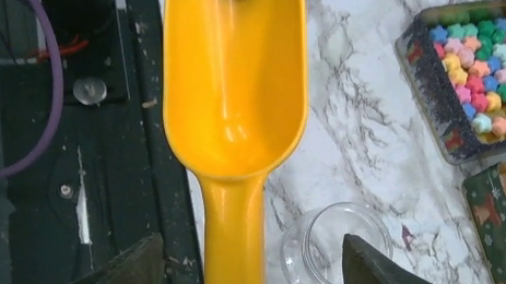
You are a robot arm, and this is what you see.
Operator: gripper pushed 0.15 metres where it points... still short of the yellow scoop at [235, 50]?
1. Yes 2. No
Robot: 2.
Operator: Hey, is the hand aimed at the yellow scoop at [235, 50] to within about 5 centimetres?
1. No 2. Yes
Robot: 2.
